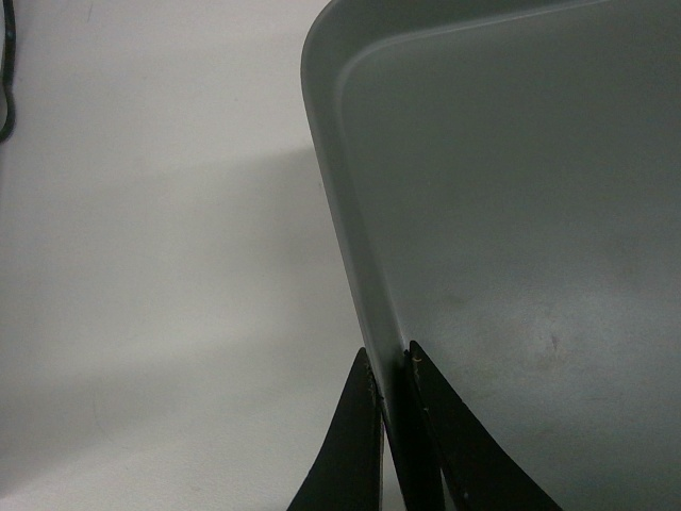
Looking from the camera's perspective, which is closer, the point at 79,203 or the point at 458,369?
the point at 458,369

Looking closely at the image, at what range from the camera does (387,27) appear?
13.6cm

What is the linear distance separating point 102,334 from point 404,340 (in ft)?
0.45

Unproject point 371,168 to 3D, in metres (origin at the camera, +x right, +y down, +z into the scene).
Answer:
(0.007, -0.027, 0.124)

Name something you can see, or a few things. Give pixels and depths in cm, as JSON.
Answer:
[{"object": "tray", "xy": [511, 213], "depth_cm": 11.6}]

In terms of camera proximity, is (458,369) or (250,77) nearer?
(458,369)

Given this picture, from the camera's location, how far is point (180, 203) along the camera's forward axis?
0.20m

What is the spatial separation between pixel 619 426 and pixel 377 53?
0.12 metres

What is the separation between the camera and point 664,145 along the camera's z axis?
0.12 metres

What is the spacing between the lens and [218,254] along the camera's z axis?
0.626ft

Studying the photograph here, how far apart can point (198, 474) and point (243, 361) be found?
0.142ft

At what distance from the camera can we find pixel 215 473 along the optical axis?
0.512ft

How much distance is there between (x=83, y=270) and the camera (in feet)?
0.63

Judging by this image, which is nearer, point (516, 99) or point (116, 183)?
point (516, 99)

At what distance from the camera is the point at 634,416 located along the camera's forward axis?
3.88 inches

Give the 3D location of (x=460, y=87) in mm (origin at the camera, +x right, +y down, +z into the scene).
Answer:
(35, -55, 133)

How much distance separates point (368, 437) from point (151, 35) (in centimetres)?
25.7

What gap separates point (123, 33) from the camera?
9.47 inches
